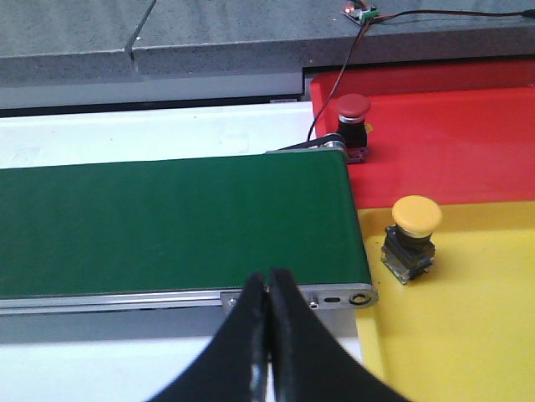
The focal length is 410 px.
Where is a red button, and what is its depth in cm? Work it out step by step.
Pixel: (354, 105)
Opposite edges: (336, 105), (370, 105)
Apparent span = 370 - 336 = 34 px
True span: about 3.6 cm
Depth = focal length * true span / apparent span = 410 * 3.6 / 34 = 43.4 cm
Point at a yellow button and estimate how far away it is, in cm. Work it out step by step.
Pixel: (416, 213)
Opposite edges: (401, 198), (433, 230)
Apparent span = sqrt((433 - 401)^2 + (230 - 198)^2) = 45 px
True span: about 3.5 cm
Depth = focal length * true span / apparent span = 410 * 3.5 / 45 = 31.9 cm
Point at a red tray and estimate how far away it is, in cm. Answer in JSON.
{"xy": [452, 146], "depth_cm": 49.4}
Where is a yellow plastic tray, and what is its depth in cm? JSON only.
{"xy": [448, 335], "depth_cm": 33.3}
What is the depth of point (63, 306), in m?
0.31
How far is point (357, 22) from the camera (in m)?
0.53
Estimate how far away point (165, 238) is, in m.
0.34
